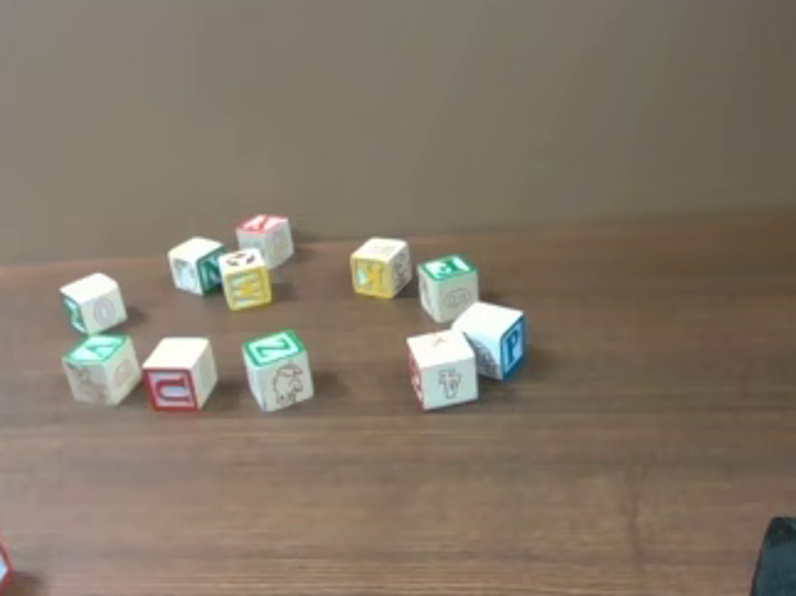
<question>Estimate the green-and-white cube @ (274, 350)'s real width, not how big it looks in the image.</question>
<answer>Approx. 1.3 inches</answer>
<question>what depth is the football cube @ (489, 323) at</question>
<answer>Approx. 17.3 inches</answer>
